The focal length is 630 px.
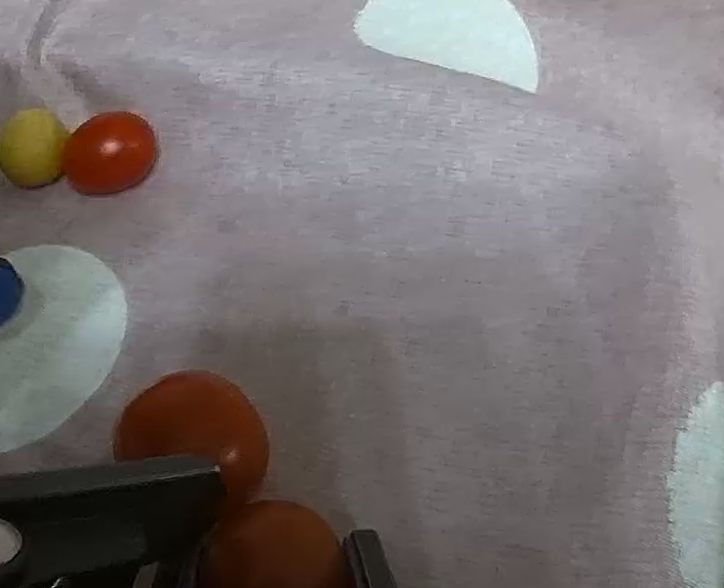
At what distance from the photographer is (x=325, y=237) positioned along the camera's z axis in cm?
17.7

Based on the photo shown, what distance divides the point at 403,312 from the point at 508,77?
0.11 meters

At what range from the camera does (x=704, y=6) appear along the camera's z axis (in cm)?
20.5

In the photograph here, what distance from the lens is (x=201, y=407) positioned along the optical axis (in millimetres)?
118

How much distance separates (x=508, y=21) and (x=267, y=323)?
0.15 metres

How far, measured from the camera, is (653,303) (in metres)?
0.14

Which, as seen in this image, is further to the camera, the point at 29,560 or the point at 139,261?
the point at 139,261

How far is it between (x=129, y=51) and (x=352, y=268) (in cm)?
10.9

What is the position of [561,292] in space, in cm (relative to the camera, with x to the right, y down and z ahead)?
(4.9, -0.1, 15.0)

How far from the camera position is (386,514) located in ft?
0.41

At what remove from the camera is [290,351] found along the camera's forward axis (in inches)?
6.07

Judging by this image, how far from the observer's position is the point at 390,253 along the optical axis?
171mm

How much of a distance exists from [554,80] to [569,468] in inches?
6.24

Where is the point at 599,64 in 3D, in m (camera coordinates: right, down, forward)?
(0.094, -0.091, 0.225)

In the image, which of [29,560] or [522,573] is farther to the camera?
[522,573]

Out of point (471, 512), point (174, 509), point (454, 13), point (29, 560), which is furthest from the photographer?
point (454, 13)

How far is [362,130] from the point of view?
0.605 ft

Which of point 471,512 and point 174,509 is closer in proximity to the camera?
point 174,509

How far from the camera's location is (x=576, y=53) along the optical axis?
8.87 inches

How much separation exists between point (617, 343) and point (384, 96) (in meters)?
0.10

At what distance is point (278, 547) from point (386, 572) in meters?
0.02

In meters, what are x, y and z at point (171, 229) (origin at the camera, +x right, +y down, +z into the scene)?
(-0.056, -0.020, 0.181)

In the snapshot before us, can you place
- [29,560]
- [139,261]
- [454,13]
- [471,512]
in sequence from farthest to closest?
1. [454,13]
2. [139,261]
3. [471,512]
4. [29,560]
